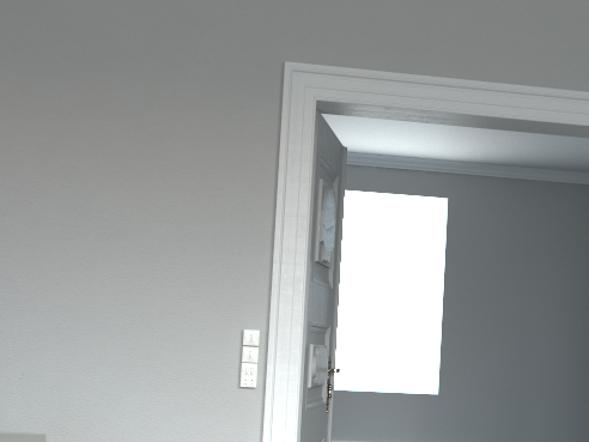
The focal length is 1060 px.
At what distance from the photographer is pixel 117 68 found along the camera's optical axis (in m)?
4.14

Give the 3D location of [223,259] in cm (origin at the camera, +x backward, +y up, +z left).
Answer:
(-409, -15, 27)

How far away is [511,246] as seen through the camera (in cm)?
897

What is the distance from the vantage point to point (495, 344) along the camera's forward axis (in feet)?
29.1

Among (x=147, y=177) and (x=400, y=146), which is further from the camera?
(x=400, y=146)

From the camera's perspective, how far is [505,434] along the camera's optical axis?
8.78 metres

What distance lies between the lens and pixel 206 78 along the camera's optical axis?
4.17 metres

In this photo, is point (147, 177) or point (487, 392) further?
point (487, 392)

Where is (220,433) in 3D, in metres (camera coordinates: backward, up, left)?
(-4.02, -0.80, 0.28)

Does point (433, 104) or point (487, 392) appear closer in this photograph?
point (433, 104)

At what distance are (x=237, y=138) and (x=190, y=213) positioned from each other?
1.12ft

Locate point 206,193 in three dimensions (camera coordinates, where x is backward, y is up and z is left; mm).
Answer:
(-4119, 102, 330)

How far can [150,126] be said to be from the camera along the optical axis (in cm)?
413

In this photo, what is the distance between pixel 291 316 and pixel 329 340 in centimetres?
83

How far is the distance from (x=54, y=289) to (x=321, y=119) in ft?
4.13

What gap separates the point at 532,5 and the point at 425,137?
3.73 m

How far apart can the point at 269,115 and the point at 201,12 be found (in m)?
0.47

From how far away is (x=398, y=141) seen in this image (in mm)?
8290

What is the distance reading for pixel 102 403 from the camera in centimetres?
400

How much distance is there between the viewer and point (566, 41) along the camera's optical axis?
4302 mm

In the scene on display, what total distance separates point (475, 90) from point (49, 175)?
5.46ft
